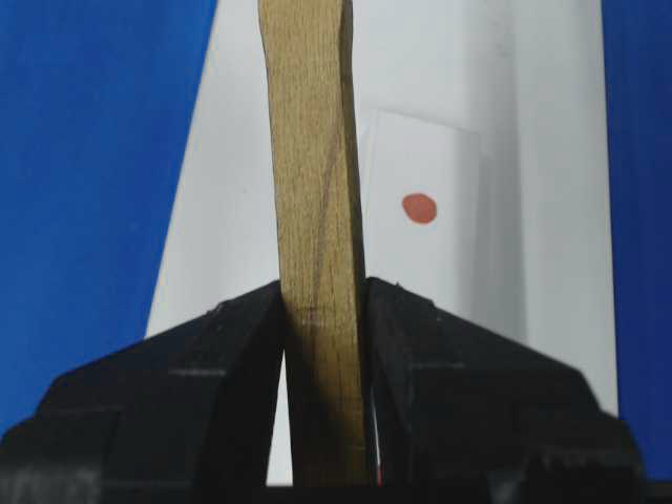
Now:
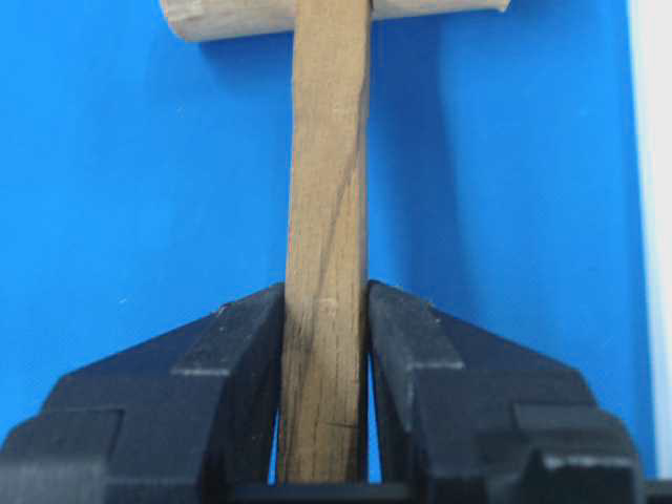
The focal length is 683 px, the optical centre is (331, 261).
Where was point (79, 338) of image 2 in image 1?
out of view
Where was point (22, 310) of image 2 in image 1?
out of view
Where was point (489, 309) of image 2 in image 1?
[27, 364]
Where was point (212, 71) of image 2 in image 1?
out of view
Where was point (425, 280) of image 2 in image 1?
out of view
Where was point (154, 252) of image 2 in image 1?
out of view
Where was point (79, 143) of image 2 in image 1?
out of view
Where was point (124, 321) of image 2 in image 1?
out of view
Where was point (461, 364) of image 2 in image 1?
on the gripper
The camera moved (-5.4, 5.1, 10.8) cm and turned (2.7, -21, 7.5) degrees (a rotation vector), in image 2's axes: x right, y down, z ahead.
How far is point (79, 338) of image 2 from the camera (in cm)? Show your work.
Same point in image 1: out of view, so can't triangulate
Depth by eye ≈ 21.2 cm
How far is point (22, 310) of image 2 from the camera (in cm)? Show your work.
Same point in image 1: out of view, so can't triangulate
Depth by eye ≈ 21.9 cm
